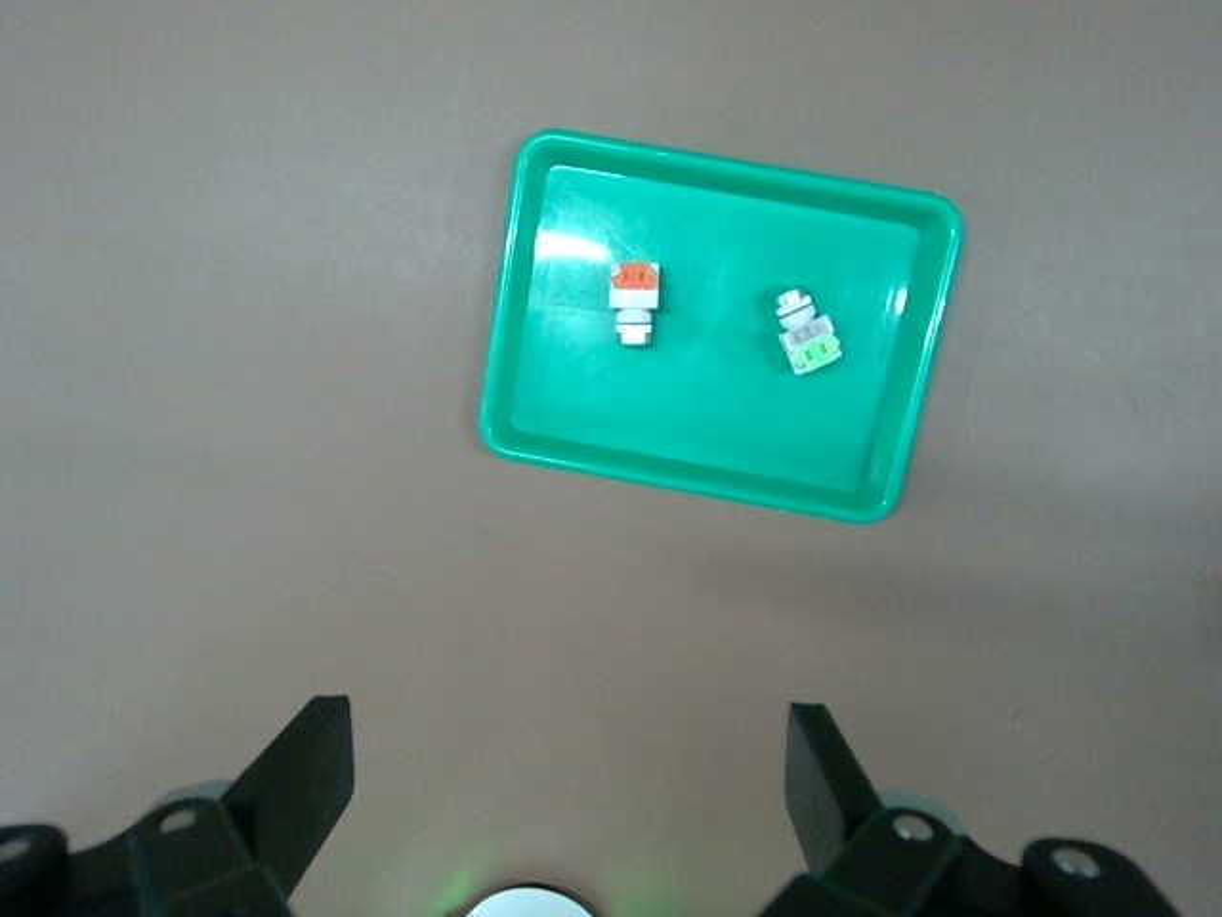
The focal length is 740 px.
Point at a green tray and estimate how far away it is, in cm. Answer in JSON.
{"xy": [726, 430], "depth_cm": 60.5}
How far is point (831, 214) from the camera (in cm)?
56.9
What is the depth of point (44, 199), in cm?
60.2
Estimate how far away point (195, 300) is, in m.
0.611
